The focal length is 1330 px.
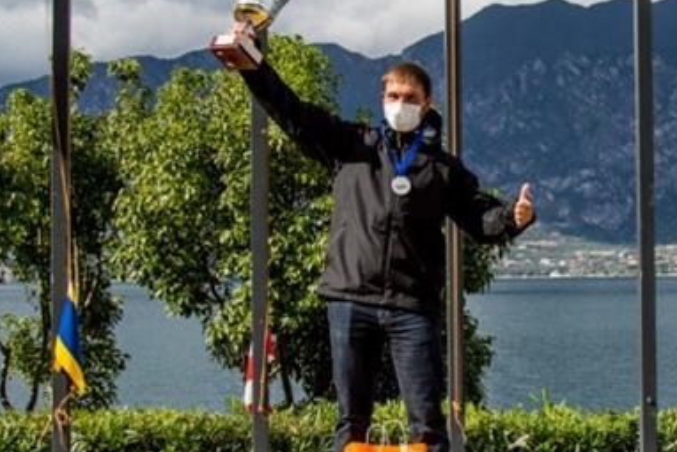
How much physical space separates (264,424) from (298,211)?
33.1 ft

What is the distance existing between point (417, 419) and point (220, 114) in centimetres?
1408

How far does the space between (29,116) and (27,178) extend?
126 centimetres

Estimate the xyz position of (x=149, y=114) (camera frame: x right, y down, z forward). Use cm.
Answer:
(-330, -195, 2327)

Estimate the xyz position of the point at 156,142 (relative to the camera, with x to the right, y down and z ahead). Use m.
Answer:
(-2.71, -1.24, 19.82)

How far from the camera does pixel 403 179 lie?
16.0ft

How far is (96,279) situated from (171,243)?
219 inches

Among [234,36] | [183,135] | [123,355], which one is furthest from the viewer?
[123,355]

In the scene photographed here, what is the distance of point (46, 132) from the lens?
24313 millimetres

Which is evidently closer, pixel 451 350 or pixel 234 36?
pixel 234 36

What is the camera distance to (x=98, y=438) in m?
6.93

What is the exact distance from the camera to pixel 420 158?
4.98 metres

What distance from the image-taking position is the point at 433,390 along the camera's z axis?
4.85 m

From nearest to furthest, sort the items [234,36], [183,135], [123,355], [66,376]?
[234,36]
[66,376]
[183,135]
[123,355]

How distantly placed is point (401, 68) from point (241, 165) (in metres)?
13.1

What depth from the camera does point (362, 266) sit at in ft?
15.9

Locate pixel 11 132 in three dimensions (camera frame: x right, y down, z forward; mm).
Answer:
(-6229, -1787, 25339)

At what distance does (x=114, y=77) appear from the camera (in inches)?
959

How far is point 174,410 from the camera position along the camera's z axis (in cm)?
735

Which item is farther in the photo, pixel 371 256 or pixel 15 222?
pixel 15 222

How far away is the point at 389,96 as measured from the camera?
5.00 metres

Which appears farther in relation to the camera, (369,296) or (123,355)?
(123,355)

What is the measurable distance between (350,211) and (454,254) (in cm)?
149
